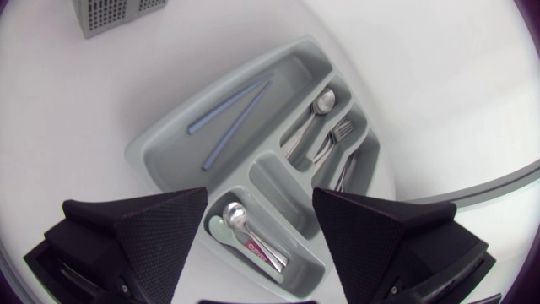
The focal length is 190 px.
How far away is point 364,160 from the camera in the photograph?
1.163ft

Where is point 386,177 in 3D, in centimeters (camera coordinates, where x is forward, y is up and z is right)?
(48.4, -10.6, 37.1)

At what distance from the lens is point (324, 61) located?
32.8 cm

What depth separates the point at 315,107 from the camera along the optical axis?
0.329 metres

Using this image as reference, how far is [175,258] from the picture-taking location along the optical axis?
72mm

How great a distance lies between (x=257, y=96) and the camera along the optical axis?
27.5cm

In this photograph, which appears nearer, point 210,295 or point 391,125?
point 210,295

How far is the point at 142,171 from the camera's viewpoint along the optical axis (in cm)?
14.0

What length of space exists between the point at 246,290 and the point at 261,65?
11.65 inches

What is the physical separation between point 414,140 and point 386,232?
0.738m

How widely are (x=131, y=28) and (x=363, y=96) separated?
1.962 feet

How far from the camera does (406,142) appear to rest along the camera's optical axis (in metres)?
0.585

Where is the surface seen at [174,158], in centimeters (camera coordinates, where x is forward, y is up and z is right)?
(18.9, -1.7, -9.4)

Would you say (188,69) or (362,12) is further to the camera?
(362,12)

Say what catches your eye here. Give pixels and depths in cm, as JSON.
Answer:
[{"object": "drawer organizer", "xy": [173, 156], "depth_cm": 18.9}]

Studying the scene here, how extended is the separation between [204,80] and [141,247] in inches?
8.79

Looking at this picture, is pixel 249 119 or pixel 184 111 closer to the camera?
pixel 184 111

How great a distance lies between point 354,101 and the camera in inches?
13.41
